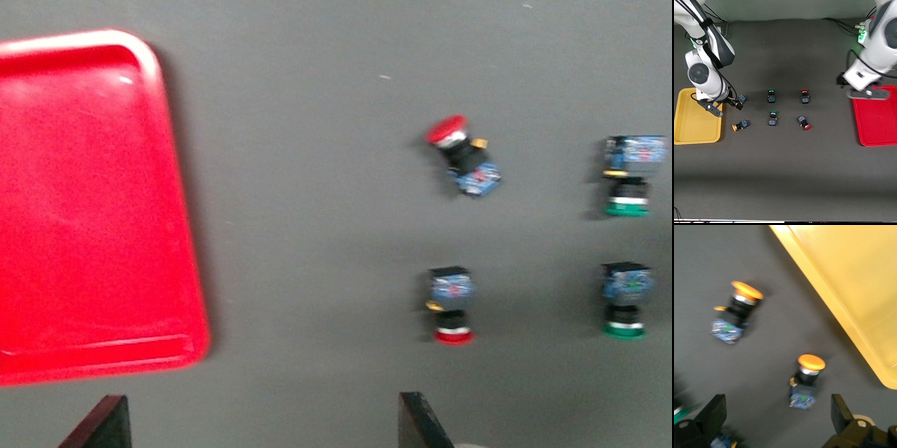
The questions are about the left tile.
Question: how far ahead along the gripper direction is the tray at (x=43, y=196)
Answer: Approximately 12.2 in.

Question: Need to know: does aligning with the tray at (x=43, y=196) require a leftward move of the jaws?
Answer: Yes

